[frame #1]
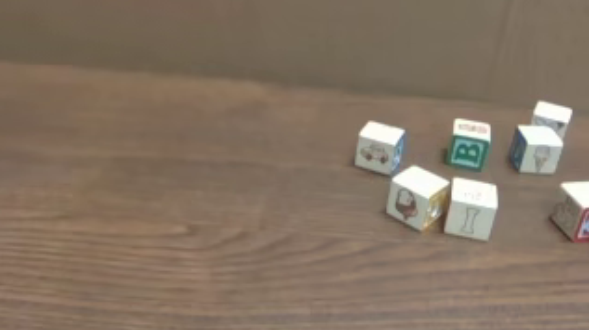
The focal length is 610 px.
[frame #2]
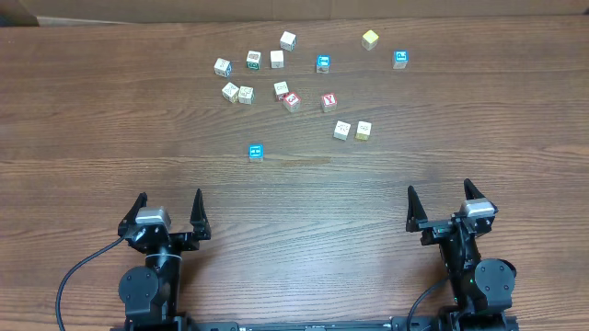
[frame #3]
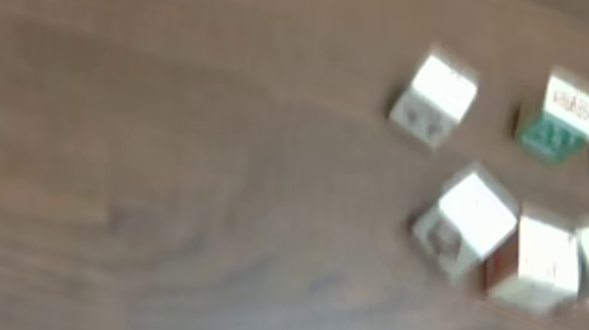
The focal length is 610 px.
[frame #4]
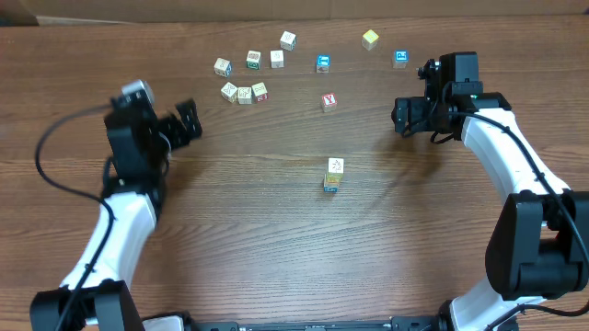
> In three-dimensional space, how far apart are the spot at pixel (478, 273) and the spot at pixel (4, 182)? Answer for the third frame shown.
about 21.2 cm
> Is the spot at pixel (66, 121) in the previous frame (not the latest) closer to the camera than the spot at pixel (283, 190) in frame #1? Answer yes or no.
yes
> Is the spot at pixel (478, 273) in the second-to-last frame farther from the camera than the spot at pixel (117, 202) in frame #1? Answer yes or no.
no
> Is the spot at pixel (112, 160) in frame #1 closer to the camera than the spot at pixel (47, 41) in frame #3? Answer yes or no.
no
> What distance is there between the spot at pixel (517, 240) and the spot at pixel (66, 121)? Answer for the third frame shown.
about 20.5 cm
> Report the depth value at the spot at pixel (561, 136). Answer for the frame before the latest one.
about 32.3 cm
